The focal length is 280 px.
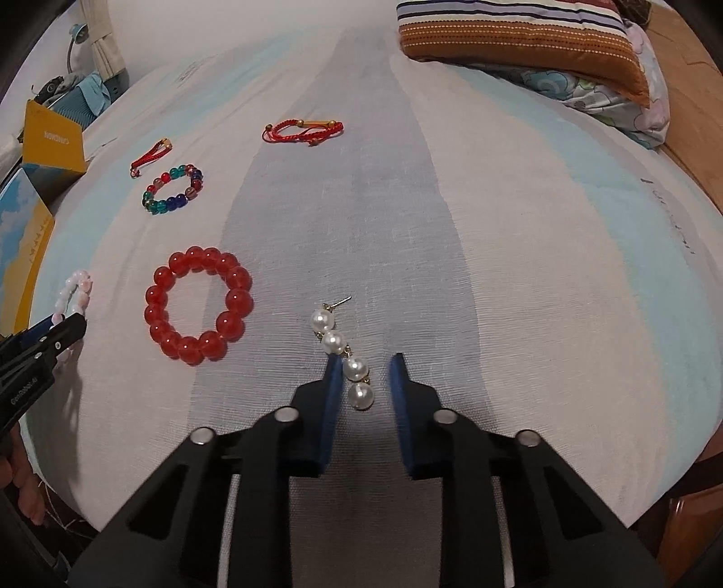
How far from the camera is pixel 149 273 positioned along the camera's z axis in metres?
0.14

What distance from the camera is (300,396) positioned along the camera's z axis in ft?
0.28

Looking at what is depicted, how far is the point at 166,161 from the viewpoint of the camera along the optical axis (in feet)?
0.72

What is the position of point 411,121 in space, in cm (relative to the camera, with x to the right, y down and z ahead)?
(4.4, -18.0, 24.7)

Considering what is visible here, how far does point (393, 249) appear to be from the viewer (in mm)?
152

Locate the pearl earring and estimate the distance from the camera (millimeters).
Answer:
(344,353), 121 millimeters

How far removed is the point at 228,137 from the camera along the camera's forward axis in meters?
0.23

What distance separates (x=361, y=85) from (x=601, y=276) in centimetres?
40.4

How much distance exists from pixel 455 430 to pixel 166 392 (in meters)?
0.13

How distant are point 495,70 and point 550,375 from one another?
0.78m

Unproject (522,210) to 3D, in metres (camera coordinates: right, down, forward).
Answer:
(0.111, -0.061, 0.174)

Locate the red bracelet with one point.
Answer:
(198,304)

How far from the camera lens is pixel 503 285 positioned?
140mm

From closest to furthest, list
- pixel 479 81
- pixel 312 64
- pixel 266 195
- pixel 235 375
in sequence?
pixel 235 375, pixel 266 195, pixel 479 81, pixel 312 64

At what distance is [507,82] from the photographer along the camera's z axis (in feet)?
1.49

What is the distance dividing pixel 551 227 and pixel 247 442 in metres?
0.21

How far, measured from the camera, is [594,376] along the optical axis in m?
0.11

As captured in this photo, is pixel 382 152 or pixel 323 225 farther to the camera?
pixel 382 152

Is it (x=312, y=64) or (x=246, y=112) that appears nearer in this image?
(x=246, y=112)
